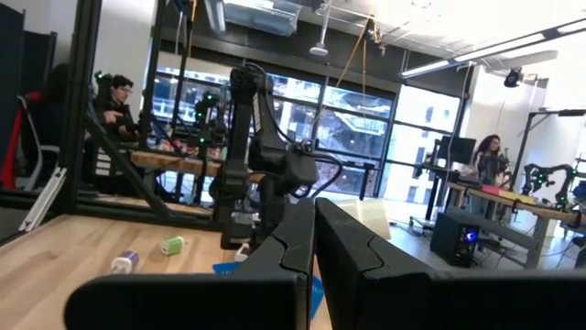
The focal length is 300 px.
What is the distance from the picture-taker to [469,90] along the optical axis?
4.355 metres

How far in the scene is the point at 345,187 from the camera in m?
4.549

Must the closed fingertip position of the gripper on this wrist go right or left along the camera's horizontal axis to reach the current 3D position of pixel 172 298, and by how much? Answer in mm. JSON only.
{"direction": "left", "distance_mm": 25}

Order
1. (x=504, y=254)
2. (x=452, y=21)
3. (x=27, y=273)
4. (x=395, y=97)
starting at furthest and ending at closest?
1. (x=395, y=97)
2. (x=452, y=21)
3. (x=504, y=254)
4. (x=27, y=273)

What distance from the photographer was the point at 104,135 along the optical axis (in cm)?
68.5

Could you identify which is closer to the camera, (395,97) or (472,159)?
(472,159)

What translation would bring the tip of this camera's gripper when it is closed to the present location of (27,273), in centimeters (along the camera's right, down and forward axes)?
(-40.7, 14.9, 33.3)

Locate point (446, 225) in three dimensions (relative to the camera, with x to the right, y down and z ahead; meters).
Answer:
(1.683, 0.686, 3.209)

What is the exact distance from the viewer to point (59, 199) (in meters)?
0.659

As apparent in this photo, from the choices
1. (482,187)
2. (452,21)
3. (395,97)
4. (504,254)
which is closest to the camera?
(504,254)

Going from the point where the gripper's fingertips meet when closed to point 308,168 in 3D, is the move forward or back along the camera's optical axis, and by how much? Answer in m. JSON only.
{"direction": "forward", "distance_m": 0.389}

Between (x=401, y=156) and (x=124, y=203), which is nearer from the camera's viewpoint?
(x=124, y=203)

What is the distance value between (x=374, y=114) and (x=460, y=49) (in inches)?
56.73

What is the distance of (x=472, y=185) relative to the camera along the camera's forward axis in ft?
11.377

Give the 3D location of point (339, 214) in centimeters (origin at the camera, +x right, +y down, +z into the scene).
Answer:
(1.4, 1.6, 8.8)

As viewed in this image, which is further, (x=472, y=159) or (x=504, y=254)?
(x=472, y=159)

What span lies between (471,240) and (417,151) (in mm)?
1881

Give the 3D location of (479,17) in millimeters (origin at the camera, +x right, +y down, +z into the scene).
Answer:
(2209, -1688, 3454)

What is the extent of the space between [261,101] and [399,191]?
14.564 feet

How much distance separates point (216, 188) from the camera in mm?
731

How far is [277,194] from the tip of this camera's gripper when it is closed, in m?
0.423

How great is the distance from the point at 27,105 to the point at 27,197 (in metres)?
1.775

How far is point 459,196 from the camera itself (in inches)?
140.48

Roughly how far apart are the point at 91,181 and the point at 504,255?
11.940ft

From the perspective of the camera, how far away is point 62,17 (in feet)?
9.611

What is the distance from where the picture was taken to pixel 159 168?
167.2 cm

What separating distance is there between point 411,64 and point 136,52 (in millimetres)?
3718
